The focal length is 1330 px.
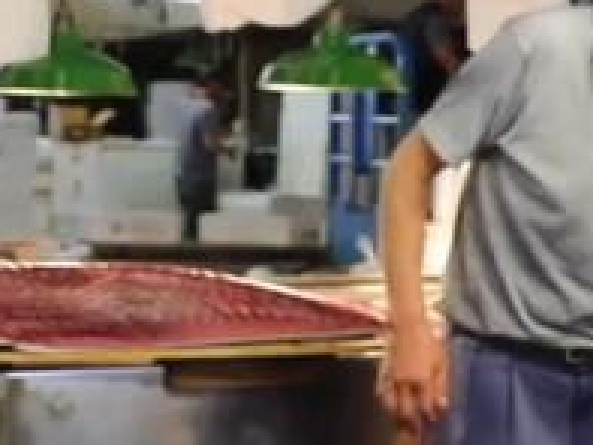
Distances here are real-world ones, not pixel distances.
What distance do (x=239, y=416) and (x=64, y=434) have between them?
1.58ft

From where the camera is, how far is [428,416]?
9.76ft

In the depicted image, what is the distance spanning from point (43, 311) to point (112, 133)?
1124cm

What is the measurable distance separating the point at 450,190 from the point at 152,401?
1.95 metres

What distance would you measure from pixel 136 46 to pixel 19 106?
11.1 ft

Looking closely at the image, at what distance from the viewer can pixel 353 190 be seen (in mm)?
10092

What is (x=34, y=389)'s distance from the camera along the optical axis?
3280 mm

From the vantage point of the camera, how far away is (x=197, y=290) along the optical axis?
3.61m

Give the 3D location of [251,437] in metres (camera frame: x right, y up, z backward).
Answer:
(-0.12, -0.57, -3.59)

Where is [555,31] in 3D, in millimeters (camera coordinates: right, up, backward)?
(562, 422, -2998)

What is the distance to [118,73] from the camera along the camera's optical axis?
592 cm

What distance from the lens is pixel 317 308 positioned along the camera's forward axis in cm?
358

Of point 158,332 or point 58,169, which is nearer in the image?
point 158,332

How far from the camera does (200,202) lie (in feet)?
36.8

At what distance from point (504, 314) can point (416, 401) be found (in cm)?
27

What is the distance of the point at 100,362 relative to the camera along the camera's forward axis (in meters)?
3.40

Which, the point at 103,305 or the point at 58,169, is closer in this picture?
the point at 103,305

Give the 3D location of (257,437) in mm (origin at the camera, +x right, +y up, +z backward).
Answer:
(-109, -570, -3594)

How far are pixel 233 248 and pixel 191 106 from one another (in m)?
4.11

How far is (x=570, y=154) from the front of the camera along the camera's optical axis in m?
2.95
